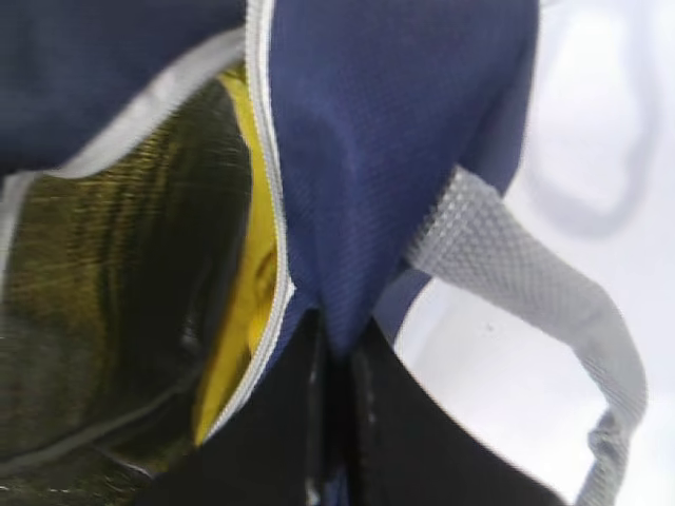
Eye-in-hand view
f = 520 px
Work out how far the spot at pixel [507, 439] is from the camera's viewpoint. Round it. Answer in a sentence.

It's 32 cm away.

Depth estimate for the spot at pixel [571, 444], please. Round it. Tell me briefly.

Approximately 31 cm.

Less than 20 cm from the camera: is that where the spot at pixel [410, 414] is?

Yes

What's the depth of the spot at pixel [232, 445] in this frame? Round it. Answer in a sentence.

I'd estimate 7 cm.

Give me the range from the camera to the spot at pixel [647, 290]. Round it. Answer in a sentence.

It's 30 cm away.

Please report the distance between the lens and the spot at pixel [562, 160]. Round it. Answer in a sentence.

The spot at pixel [562, 160] sits about 33 cm away.

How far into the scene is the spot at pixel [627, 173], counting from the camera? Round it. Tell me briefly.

Maybe 31 cm.

